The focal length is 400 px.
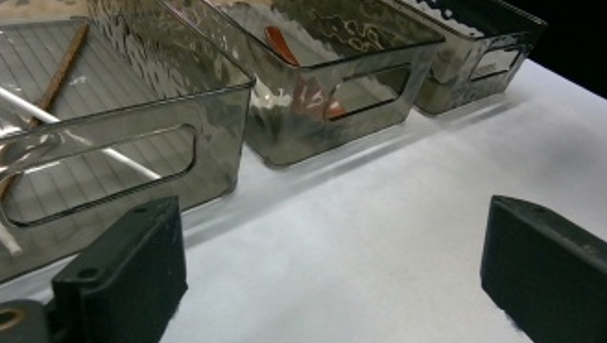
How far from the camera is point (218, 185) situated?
0.232 m

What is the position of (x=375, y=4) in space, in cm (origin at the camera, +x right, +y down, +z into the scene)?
(6.2, -14.3, 35.0)

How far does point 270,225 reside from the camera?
0.766ft

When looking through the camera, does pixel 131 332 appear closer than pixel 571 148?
Yes

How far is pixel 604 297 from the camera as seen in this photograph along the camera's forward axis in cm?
6.5

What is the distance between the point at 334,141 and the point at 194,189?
11.5 centimetres

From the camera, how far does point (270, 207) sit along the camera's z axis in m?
0.245

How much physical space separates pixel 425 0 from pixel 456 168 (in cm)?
27.8

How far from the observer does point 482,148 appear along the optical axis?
1.153 ft

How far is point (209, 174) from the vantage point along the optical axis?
0.724 ft

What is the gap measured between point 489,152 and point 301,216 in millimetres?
199

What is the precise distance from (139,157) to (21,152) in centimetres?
10.6

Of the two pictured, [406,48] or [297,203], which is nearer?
[297,203]

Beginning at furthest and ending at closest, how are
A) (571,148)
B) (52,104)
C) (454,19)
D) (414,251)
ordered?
(454,19) > (571,148) > (52,104) > (414,251)

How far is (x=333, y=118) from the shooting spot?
27.5 cm

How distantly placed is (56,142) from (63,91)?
0.527 feet

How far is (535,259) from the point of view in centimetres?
8.1

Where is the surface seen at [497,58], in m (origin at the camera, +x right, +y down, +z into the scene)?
(0.180, -0.105, 0.376)

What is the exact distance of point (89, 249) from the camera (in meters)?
0.072

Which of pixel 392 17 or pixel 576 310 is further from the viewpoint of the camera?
pixel 392 17

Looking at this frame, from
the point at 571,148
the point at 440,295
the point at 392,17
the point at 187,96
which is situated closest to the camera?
the point at 187,96

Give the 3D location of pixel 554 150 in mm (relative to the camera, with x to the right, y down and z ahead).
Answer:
(236, -20, 376)

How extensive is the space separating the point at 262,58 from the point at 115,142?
102 mm
